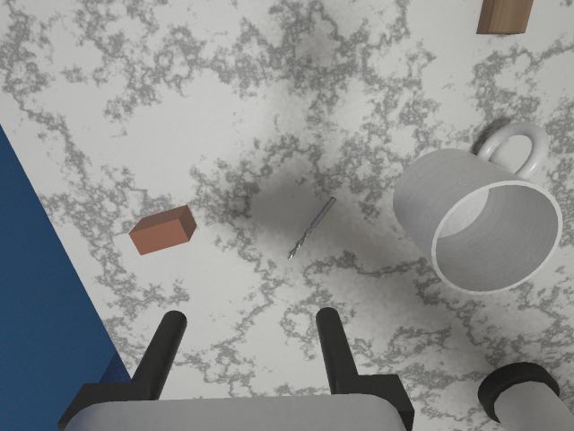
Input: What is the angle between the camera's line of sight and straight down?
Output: 24 deg.
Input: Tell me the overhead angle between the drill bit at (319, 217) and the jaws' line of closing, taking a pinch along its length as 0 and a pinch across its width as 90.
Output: 57 deg.
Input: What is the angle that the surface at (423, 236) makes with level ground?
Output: 90 deg.
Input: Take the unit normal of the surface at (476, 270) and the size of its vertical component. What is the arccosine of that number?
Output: 90 deg.
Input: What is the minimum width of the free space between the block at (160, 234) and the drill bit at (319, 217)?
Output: 0.094 m.
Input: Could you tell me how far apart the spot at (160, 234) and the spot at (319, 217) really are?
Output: 0.145 m.
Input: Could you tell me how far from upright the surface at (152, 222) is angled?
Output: 1 deg.
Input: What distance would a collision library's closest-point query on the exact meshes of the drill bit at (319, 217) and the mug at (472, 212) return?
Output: 0.055 m.
